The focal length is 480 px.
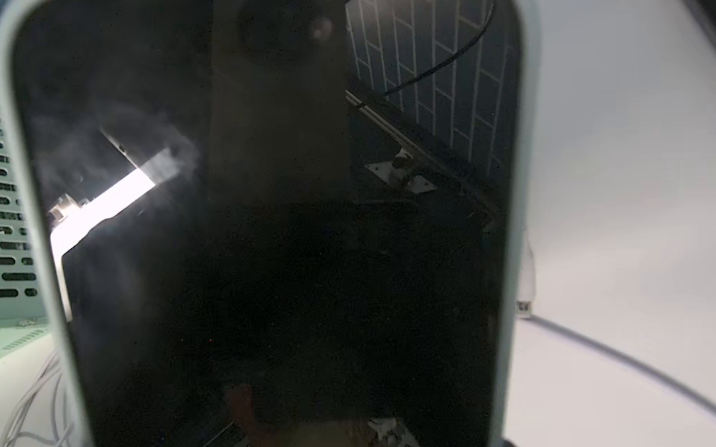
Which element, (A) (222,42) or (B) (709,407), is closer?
(A) (222,42)

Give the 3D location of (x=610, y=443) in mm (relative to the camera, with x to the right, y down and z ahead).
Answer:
(97, 80, 215)

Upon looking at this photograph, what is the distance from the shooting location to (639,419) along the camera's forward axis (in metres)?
0.212

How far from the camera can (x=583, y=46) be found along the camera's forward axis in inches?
8.99

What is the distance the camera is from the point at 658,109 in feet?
0.708

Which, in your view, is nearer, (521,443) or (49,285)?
(49,285)

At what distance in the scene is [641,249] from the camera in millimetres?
215

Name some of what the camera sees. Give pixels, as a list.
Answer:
- phone (274,229)

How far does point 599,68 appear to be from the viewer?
22.5cm

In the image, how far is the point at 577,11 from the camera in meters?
0.230

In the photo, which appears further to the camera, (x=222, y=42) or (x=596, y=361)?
(x=596, y=361)

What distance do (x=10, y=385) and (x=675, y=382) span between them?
1.540ft

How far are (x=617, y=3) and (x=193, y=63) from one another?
0.727 ft

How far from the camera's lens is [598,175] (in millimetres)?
222

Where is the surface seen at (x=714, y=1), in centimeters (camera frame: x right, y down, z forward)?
(13.5, -8.1, 20.4)

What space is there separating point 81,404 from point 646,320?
208 millimetres

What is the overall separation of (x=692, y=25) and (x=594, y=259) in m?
0.097

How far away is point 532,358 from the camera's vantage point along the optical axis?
227mm
